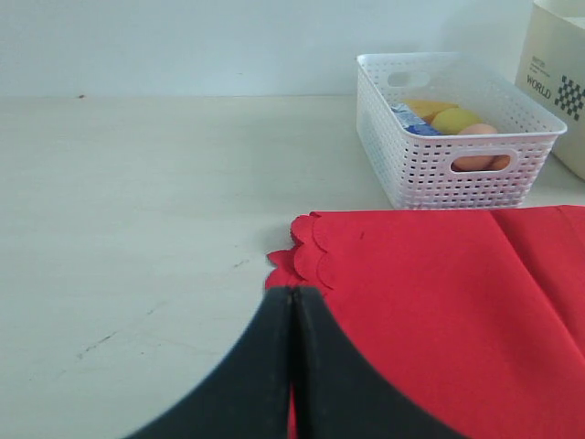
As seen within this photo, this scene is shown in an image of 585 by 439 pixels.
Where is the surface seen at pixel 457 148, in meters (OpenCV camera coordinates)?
(0.140, -0.043, 0.381)

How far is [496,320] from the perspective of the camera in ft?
1.07

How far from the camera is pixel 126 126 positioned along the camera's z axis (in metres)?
0.58

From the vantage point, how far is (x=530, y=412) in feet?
0.89

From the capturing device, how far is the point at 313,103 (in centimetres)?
64.3

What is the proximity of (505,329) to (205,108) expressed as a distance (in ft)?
1.52

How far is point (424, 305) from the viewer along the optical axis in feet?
1.10

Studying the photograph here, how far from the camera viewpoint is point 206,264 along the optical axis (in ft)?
1.23

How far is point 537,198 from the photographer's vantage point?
17.93 inches

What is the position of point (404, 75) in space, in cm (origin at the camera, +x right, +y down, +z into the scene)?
(14.1, -15.4, 56.2)

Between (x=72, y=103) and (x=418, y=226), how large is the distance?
19.72 inches

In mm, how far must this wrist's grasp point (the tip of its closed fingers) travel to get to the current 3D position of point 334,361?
40

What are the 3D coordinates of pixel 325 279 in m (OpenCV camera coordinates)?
(0.027, 0.063, 0.352)

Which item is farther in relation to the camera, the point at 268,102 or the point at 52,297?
the point at 268,102

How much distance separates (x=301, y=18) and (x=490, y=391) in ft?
1.62

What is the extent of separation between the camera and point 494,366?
295 mm

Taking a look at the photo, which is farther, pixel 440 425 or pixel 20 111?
pixel 20 111

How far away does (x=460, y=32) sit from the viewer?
0.62 meters

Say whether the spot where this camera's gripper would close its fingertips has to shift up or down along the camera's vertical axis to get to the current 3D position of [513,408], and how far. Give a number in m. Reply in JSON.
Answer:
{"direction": "down", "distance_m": 0.093}

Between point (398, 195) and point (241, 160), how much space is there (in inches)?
7.28

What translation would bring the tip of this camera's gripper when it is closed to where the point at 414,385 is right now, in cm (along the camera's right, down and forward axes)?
(7.6, 8.5, 16.4)

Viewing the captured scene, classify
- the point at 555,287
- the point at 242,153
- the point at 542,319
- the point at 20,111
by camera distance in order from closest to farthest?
the point at 542,319, the point at 555,287, the point at 242,153, the point at 20,111

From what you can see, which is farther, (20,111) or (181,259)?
(20,111)

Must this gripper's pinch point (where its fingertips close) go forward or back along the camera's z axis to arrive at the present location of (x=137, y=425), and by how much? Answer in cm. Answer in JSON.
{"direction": "forward", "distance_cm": 14.7}

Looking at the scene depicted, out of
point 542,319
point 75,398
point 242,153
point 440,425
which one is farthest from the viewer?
point 242,153

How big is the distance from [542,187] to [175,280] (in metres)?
0.38

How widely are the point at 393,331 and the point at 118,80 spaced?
521 mm
